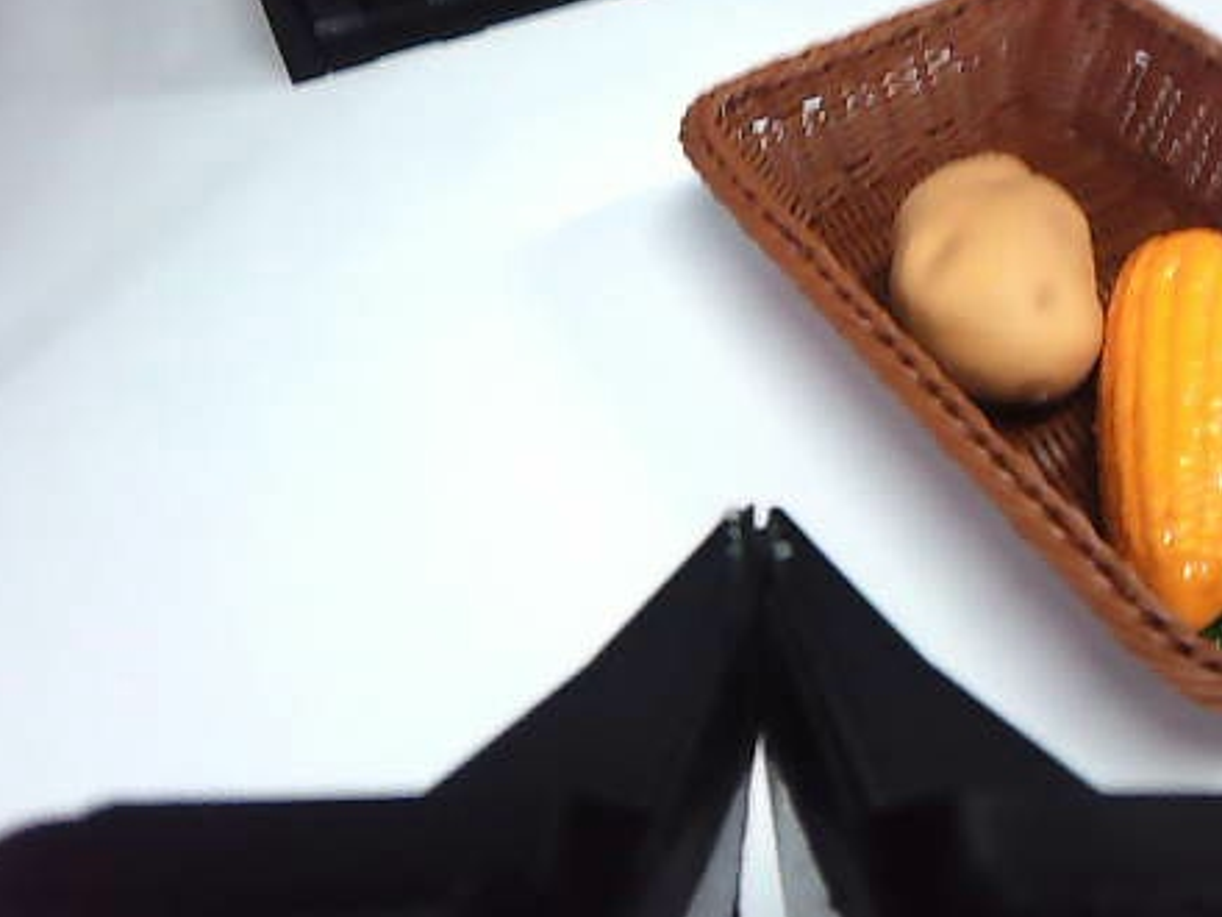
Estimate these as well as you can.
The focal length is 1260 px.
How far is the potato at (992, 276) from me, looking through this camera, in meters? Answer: 0.380
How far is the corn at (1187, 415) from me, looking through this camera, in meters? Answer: 0.356
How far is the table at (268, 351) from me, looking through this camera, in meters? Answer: 0.477
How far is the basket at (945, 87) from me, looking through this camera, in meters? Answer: 0.510
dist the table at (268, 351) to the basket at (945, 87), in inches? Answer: 11.2
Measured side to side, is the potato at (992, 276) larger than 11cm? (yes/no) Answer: No.
